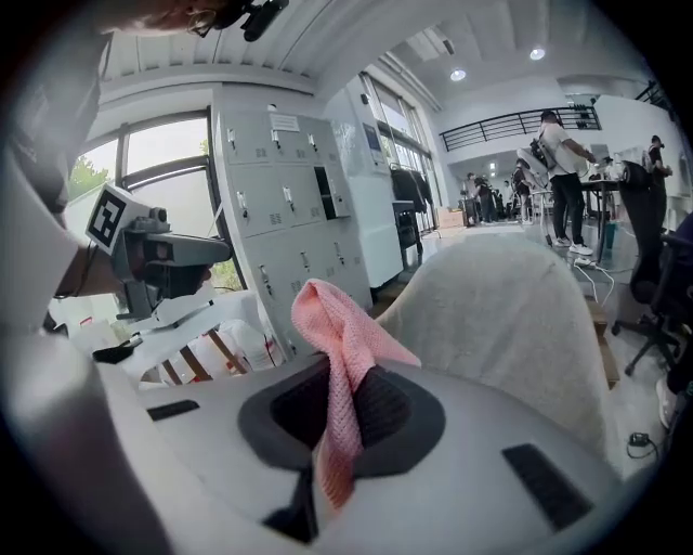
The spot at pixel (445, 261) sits 10.4 inches from the camera.
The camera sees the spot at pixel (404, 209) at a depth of 77.7 inches.
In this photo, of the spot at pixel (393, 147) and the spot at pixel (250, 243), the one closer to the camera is the spot at pixel (250, 243).
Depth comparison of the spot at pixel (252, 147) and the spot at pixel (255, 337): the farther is the spot at pixel (255, 337).
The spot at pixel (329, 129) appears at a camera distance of 43.3 inches.
